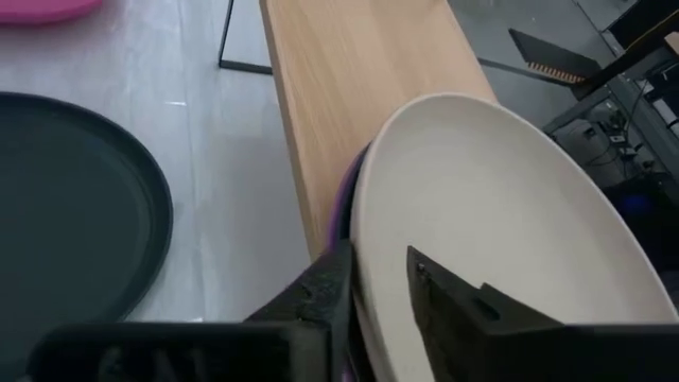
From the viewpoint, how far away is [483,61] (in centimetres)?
233.0

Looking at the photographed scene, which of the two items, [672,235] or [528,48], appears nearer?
[672,235]

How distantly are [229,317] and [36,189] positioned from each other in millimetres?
161

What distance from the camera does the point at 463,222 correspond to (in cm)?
18.8

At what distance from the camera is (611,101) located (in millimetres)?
2113

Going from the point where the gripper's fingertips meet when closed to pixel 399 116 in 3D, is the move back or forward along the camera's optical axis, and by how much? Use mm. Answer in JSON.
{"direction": "forward", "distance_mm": 42}

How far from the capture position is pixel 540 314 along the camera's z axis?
62mm

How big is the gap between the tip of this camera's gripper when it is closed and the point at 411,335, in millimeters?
45

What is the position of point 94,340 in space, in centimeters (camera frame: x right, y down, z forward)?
(-2.6, 1.6, 3.6)

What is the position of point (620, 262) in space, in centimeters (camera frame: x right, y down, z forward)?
(15.5, 3.8, 18.8)

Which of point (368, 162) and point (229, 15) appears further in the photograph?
point (229, 15)

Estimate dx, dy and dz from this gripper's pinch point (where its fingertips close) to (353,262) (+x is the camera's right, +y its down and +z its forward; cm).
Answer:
(-0.6, 0.3, -0.2)

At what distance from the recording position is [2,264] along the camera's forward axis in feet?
0.69

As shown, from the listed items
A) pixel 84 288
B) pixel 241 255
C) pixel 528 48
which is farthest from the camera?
pixel 528 48

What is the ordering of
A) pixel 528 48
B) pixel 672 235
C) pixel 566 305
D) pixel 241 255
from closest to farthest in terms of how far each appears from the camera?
pixel 566 305 < pixel 241 255 < pixel 672 235 < pixel 528 48

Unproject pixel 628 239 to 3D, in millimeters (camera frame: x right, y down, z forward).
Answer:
(160, 26, 188)

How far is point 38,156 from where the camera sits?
24.4 cm

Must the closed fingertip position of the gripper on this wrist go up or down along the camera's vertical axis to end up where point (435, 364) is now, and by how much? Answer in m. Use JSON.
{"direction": "down", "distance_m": 0.022}

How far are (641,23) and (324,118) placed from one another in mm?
4691

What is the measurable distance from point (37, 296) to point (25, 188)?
7.7 cm

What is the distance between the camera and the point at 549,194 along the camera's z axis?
0.668ft

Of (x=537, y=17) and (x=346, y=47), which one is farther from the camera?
(x=537, y=17)

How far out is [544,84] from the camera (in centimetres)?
259.4

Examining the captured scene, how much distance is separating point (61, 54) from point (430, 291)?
14.14 inches

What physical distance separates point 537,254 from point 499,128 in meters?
0.07

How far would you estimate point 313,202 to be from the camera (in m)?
0.16

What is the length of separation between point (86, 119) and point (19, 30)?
11.5 cm
